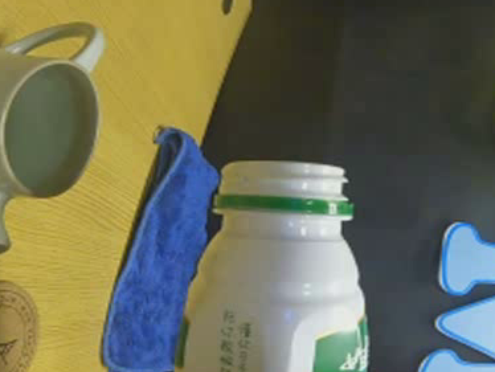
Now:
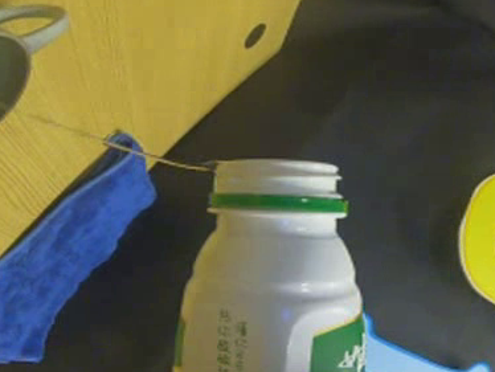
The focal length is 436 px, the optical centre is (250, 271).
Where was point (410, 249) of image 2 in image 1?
[475, 150]
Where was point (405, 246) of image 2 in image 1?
[469, 149]
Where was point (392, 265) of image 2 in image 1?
[465, 171]
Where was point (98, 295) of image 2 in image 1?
hidden
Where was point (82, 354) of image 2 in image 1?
hidden
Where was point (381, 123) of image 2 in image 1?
[387, 40]
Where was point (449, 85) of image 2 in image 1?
out of view
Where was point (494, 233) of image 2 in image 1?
out of view
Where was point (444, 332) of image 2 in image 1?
out of view
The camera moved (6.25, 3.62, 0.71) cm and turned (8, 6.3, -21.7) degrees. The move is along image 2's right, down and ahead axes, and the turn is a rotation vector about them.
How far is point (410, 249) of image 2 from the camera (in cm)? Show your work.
Match in image 1: (475, 150)
Lens distortion: too large to triangulate
Estimated depth: about 59.8 cm
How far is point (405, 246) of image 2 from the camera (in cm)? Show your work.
Match in image 1: (469, 149)
Lens distortion: too large to triangulate
Estimated depth: about 60.0 cm
